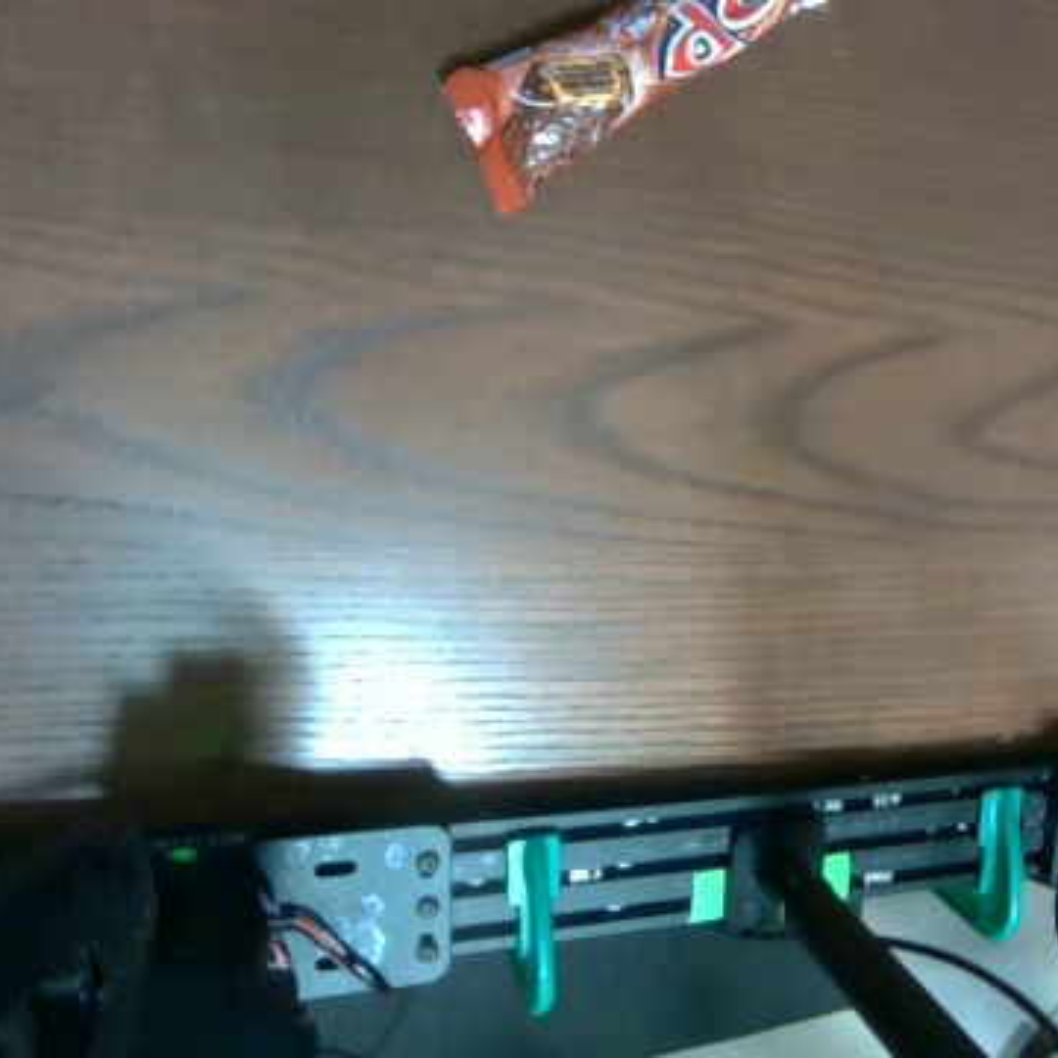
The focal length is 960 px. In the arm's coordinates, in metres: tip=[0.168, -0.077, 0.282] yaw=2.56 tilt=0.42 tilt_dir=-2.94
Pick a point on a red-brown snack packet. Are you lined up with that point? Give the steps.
Red-brown snack packet: at (548, 101)
Where the gripper would land: (369, 498)
Gap right in the picture ≈ 0.065 m
Gap up in the picture ≈ 0.148 m
Picture right, in the arm's axes = (cos(yaw), sin(yaw)) = (cos(2.56), sin(2.56)) = (-0.836, 0.549)
Picture up, in the arm's axes = (-sin(yaw), cos(yaw)) = (-0.549, -0.836)
Move = gap right × picture right + gap up × picture up = 0.065 × (-0.836, 0.549) + 0.148 × (-0.549, -0.836) = (-0.136, -0.088) m
Target = tip + move = (0.168, -0.077) + (-0.136, -0.088) = (0.032, -0.165) m
Length of the move = √((-0.136)² + (-0.088)²) = 0.162 m
Lined up (within 0.02 m)? 0.162 ≥ 0.02, so no
